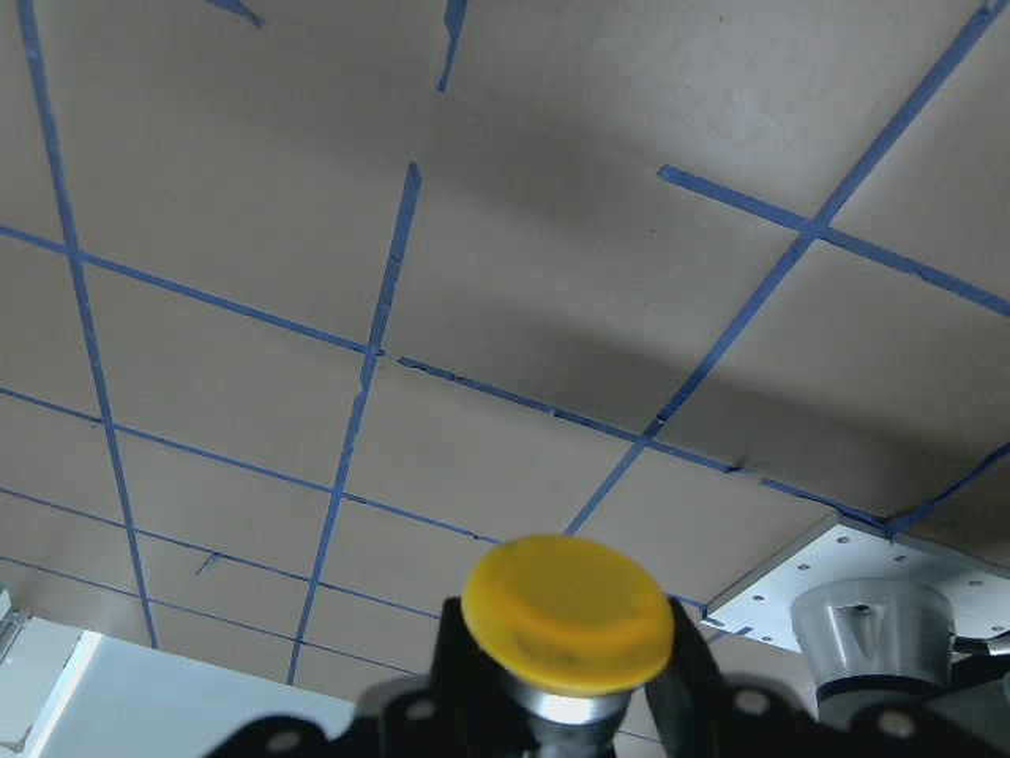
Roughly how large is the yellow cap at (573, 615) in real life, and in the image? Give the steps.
Actual span ≈ 3.9 cm
Edges: (464, 615), (671, 615)
Span in pixels = 671 - 464 = 207 px
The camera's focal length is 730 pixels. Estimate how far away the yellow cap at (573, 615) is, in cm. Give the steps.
Distance = focal length · actual span / span in pixels = 730 · 3.9 / 207 = 13.8 cm
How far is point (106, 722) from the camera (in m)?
1.620
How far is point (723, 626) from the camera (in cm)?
83.0
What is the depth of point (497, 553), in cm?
15.4
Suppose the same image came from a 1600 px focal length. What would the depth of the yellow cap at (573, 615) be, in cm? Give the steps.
Distance = focal length · actual span / span in pixels = 1600 · 3.9 / 207 = 30.1 cm
